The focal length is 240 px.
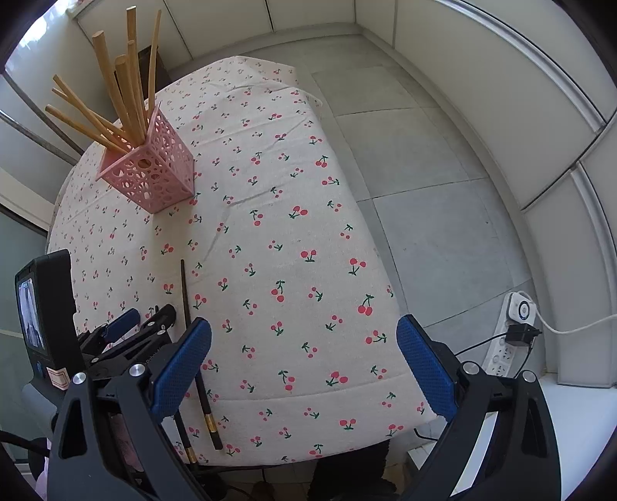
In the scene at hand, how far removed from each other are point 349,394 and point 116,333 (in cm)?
23.2

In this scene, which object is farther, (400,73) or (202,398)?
(400,73)

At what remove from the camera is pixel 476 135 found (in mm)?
434

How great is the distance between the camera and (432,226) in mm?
469

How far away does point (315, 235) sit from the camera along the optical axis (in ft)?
0.709

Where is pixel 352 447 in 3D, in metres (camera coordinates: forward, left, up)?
(0.154, -0.042, -0.168)

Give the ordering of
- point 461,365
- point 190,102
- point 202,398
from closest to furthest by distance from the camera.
point 461,365
point 202,398
point 190,102

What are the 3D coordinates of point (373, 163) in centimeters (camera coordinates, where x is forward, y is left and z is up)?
(53.5, -17.0, 22.3)

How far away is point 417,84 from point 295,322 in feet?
2.956

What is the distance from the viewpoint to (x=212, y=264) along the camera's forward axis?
22.2cm

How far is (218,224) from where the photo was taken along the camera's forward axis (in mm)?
235

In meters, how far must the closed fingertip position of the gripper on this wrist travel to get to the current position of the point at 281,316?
0.074

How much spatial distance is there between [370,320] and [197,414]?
190 millimetres

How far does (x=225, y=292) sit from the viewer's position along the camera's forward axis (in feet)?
0.696

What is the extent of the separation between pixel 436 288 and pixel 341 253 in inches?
13.13

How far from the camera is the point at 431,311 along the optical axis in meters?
0.420

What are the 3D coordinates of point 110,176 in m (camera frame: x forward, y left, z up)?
(0.166, 0.190, 0.077)

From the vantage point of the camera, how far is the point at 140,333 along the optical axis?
0.482 ft

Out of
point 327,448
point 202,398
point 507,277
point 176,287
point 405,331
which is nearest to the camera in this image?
point 405,331

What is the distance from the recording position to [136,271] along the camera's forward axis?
234mm

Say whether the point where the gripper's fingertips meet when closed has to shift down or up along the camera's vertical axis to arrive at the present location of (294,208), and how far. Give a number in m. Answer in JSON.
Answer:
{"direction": "up", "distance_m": 0.081}

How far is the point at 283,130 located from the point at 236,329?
0.232m

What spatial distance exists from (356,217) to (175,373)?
0.193 m

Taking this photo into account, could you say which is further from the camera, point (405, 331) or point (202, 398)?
point (202, 398)

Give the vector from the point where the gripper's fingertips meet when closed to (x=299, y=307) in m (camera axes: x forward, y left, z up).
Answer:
(0.069, 0.005, -0.008)

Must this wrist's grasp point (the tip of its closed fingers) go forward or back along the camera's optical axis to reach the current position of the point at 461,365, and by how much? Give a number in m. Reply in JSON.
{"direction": "back", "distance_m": 0.063}

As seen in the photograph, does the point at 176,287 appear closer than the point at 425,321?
Yes
